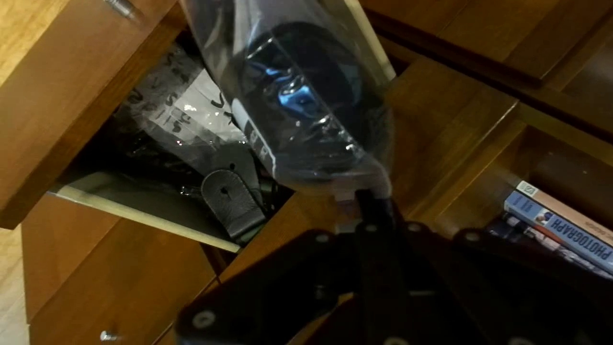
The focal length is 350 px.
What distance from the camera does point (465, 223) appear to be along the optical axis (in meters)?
0.39

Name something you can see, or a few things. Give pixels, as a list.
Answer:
- clear plastic bag [306, 105]

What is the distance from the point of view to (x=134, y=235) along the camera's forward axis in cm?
53.2

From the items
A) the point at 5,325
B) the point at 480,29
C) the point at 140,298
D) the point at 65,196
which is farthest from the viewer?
the point at 5,325

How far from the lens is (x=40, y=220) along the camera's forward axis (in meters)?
0.70

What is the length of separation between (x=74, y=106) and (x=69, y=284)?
17.60 inches

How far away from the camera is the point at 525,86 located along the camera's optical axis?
13.12 inches

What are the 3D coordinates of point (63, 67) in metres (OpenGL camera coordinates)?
(-0.207, 0.091, -0.298)

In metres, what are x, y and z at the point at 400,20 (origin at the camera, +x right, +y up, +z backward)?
(0.112, 0.189, -0.430)

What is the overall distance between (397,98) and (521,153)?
13.8cm

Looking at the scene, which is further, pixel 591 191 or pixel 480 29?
pixel 480 29

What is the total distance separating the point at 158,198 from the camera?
37.8 centimetres

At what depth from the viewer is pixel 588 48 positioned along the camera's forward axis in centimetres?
31.7

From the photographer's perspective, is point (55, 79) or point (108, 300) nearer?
point (55, 79)

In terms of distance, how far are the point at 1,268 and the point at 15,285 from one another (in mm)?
98

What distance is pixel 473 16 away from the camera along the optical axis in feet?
1.24

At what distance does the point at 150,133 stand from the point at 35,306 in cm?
45.8

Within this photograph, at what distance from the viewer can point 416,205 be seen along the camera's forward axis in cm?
32.8
